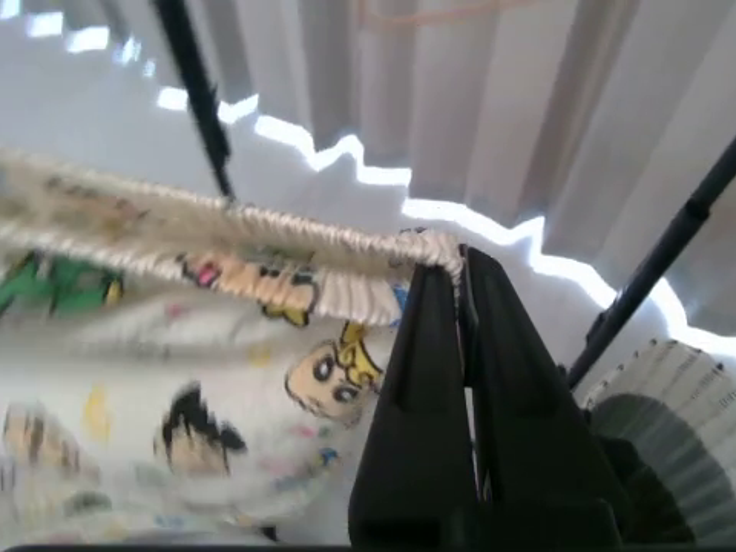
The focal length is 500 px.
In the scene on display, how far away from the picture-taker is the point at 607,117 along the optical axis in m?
1.024

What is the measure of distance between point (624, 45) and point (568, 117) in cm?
20.5

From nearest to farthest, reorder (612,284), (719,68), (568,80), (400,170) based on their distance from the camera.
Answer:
(719,68), (568,80), (612,284), (400,170)

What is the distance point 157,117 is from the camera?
1.659m

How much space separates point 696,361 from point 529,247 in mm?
659

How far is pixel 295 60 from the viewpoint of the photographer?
4.658ft

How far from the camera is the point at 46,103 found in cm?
171.8

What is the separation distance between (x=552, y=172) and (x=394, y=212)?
44.3 centimetres

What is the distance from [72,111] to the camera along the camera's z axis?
1690mm

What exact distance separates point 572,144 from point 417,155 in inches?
17.69

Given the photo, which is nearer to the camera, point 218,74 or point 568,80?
point 568,80

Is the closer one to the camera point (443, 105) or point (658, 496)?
point (658, 496)

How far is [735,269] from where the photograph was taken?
1.127 metres

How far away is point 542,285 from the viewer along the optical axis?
49.85 inches

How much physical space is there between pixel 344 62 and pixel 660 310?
1055mm

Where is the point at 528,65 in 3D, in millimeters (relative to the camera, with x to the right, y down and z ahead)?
(347, -458, 1053)

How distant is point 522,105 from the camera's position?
1.133 meters

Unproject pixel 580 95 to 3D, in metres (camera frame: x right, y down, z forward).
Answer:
(0.457, -0.389, 1.037)

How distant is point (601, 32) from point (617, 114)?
0.563ft

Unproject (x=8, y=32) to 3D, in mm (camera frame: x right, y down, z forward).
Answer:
(-1301, -884, 1925)

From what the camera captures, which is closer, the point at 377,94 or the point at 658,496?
the point at 658,496

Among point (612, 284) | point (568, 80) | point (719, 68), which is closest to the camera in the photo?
point (719, 68)

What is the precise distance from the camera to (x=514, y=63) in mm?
1076
